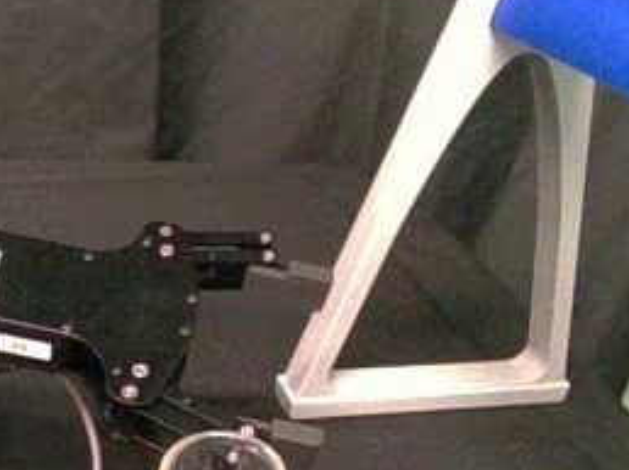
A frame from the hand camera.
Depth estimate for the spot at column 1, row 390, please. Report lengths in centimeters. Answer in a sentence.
From the viewpoint of this photo, the spot at column 1, row 390 is 46.9 centimeters away.
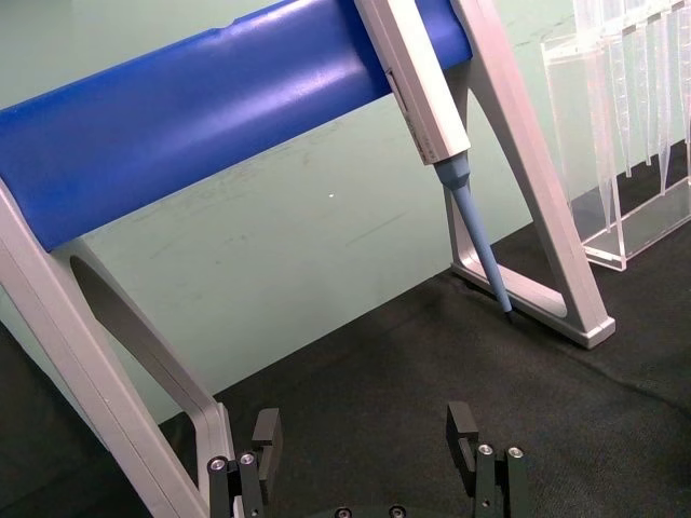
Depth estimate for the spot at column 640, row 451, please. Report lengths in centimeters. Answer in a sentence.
From the viewpoint of this photo, the spot at column 640, row 451 is 22.2 centimeters away.
